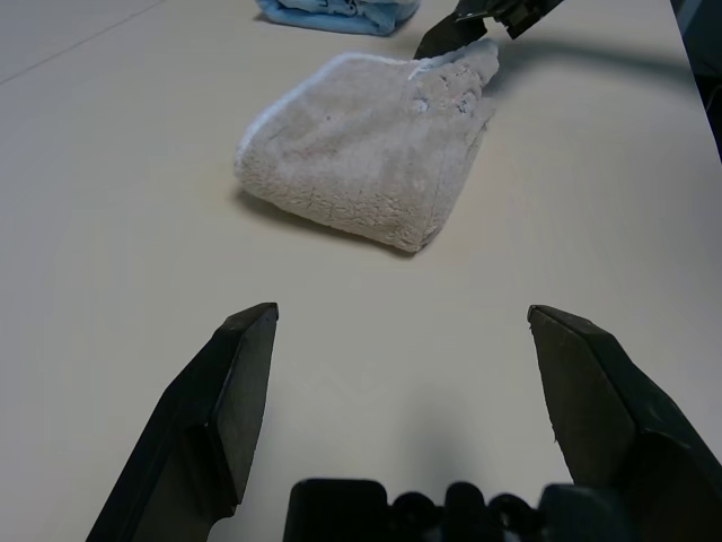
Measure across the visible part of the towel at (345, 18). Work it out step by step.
Actual span: about 15.0 cm
Opposite edges: (269, 18), (407, 18)
Apparent span = 407 - 269 = 138 px
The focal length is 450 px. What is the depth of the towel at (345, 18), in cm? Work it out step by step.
Depth = focal length * actual span / apparent span = 450 * 15.0 / 138 = 48.9 cm
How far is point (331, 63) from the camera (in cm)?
30.2
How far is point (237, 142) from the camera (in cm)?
33.0
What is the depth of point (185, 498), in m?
0.073
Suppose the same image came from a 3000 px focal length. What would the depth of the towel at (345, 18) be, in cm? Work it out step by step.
Depth = focal length * actual span / apparent span = 3000 * 15.0 / 138 = 326.1 cm
